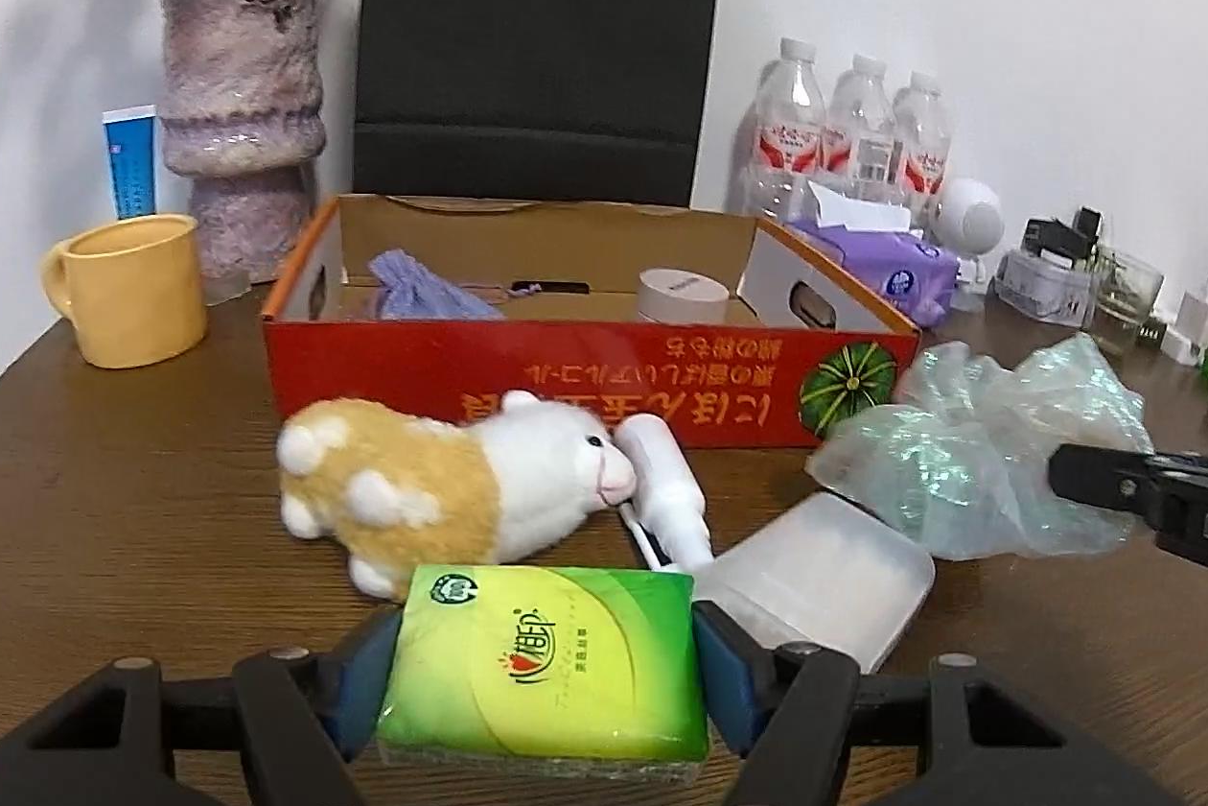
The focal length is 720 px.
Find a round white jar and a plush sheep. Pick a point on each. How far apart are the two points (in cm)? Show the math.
Round white jar: pixel (683, 295), depth ≈ 40.4 cm
Plush sheep: pixel (450, 487), depth ≈ 23.3 cm
Offset across the image ≈ 14.9 cm
Depth offset = 40.4 − 23.3 = 17.1 cm
Distance = √(offset across the image² + depth offset²) = √(14.9² + 17.1²) = 22.7 cm
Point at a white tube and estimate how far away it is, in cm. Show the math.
Position in the image: (665, 487)
Edges: (635, 508), (694, 479)
Span in pixels = √((694 − 635)² + (508 − 479)²) = 66 px
True span ≈ 2.7 cm
Distance = focal length × true span / span in pixels = 720 × 2.7 / 66 = 29.5 cm
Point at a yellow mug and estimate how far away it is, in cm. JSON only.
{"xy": [131, 290], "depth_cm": 37.3}
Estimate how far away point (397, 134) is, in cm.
47.2
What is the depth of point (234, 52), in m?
0.42
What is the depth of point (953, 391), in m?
0.24
